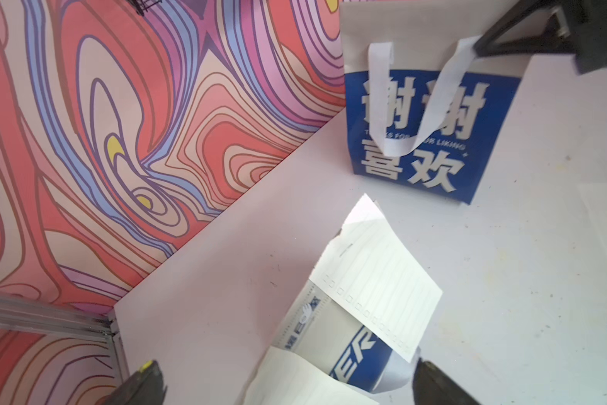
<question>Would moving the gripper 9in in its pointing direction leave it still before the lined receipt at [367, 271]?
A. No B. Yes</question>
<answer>A</answer>
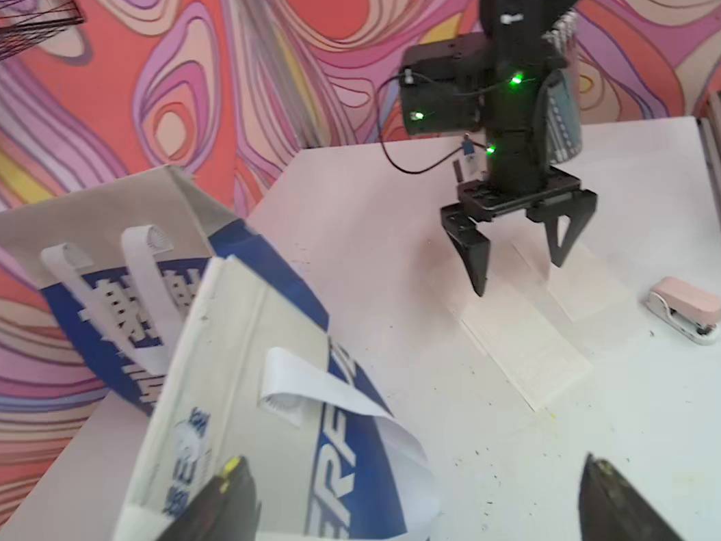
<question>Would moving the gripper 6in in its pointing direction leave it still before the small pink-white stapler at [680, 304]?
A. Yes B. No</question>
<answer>A</answer>
